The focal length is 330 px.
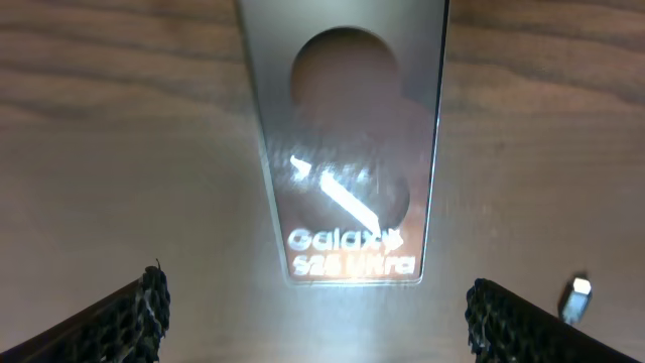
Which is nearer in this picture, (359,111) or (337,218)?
(359,111)

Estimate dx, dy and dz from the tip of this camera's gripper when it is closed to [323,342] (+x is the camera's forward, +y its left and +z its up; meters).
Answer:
(0.138, 0.000, -0.081)

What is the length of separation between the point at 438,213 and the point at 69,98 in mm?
187

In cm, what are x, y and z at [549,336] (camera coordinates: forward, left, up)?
(6.8, -4.7, -3.2)

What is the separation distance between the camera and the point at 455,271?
195 mm

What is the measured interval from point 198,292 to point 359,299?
0.342 feet

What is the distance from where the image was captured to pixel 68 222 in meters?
0.183

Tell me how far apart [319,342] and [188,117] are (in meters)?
0.177

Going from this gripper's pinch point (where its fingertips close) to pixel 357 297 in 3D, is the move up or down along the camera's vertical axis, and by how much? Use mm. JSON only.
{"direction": "down", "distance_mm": 40}

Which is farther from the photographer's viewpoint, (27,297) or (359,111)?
(27,297)

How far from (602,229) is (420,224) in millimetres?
102

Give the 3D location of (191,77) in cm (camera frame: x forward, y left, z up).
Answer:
(14.1, 5.7, 4.5)

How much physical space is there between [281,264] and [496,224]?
12.3 cm

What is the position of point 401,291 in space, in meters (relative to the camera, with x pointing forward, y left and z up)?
(0.206, -0.048, -0.069)

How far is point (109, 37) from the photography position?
13.4 cm

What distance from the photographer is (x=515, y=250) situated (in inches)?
7.31

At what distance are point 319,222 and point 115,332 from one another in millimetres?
105

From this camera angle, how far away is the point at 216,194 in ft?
0.562

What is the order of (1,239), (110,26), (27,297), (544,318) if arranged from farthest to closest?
(27,297)
(1,239)
(110,26)
(544,318)

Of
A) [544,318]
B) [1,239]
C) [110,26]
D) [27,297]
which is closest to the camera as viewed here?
[544,318]

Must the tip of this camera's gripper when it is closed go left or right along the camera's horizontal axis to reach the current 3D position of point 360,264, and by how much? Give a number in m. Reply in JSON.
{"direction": "right", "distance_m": 0.021}

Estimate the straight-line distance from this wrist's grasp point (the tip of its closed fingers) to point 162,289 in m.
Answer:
0.049

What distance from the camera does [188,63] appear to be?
138 mm

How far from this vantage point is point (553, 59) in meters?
0.134

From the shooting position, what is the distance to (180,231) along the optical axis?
0.607ft

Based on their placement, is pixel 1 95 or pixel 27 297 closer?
pixel 1 95

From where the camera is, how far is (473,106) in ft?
0.475
